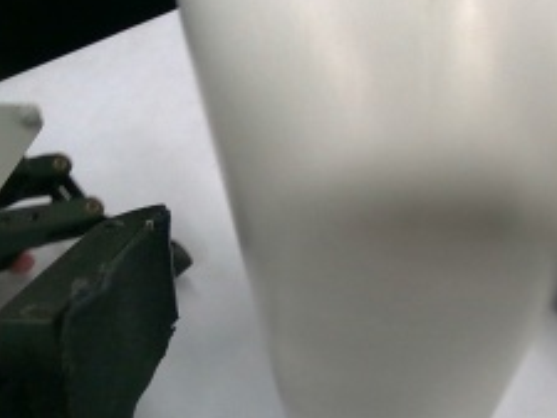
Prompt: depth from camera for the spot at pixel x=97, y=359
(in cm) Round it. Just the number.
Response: 7

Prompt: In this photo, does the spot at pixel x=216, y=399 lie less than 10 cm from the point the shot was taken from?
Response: Nope.

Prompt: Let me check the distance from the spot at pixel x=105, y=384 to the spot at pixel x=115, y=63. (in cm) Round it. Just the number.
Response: 33

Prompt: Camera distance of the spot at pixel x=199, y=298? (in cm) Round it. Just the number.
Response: 25

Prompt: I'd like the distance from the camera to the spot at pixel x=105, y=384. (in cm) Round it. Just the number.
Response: 8

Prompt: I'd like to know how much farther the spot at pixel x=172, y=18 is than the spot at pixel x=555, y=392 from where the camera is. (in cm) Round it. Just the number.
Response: 19

